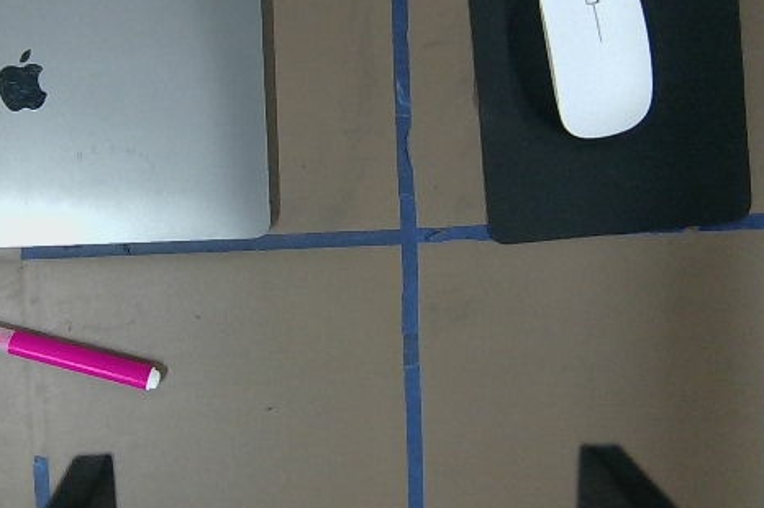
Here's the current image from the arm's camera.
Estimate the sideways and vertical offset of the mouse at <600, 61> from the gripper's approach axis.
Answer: The sideways and vertical offset from the gripper's axis to the mouse at <600, 61> is 6.8 inches right and 4.0 inches up.
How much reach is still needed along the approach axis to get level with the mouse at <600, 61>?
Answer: In the pointing direction, the distance still to close between the jaws and the mouse at <600, 61> is 11.9 inches.
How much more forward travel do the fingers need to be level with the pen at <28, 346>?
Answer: The axial distance from the jaws to the pen at <28, 346> is 12.7 inches.
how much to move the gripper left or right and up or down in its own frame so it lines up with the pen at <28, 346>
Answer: The in-plane displacement from the gripper axis to the pen at <28, 346> amounts to 7.0 inches left and 3.1 inches down.
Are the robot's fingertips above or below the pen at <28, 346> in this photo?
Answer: The robot's fingertips appear below the pen at <28, 346> in the photo.
